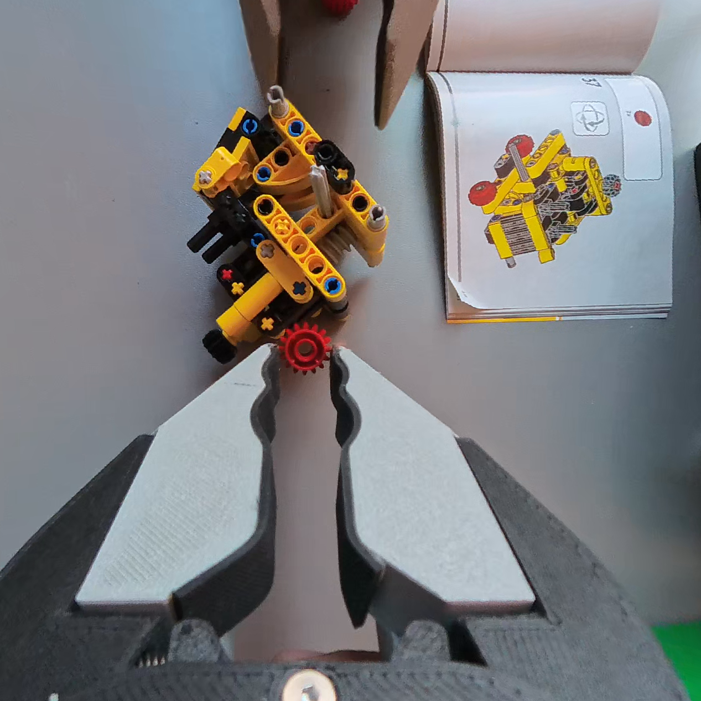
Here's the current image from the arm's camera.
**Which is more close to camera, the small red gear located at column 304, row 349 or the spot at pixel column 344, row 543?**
spot at pixel column 344, row 543

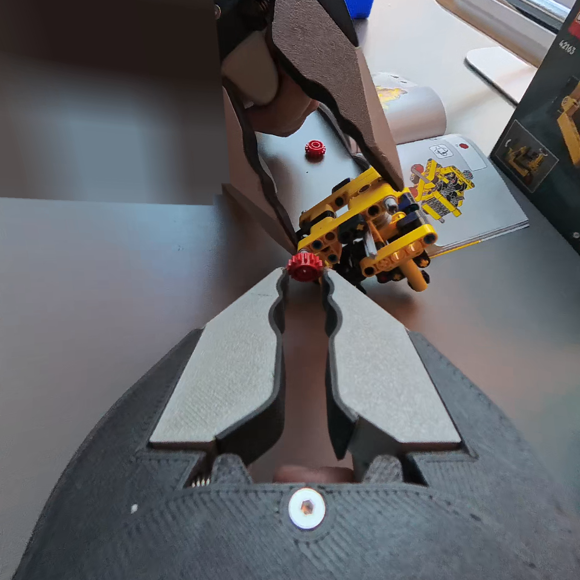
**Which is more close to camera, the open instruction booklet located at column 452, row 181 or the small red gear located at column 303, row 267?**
small red gear

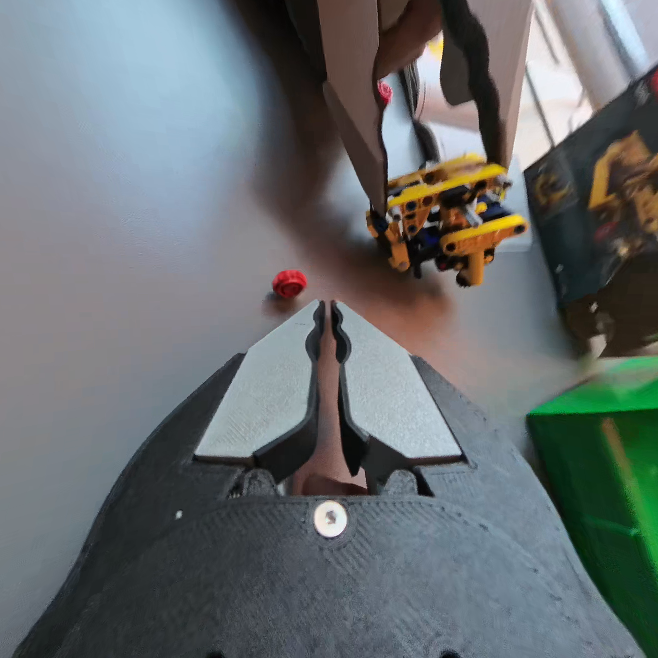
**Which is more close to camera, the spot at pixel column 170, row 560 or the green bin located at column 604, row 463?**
spot at pixel column 170, row 560

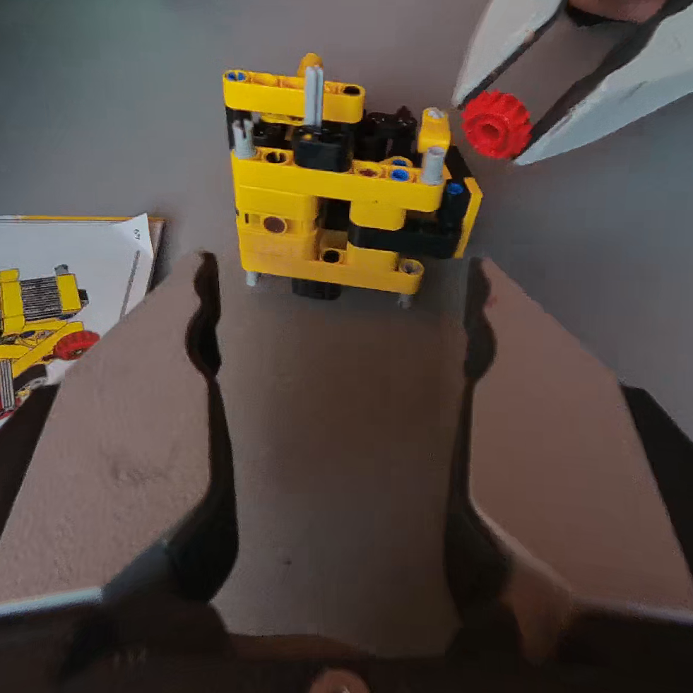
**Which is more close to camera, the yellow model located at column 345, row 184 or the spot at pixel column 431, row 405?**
yellow model located at column 345, row 184

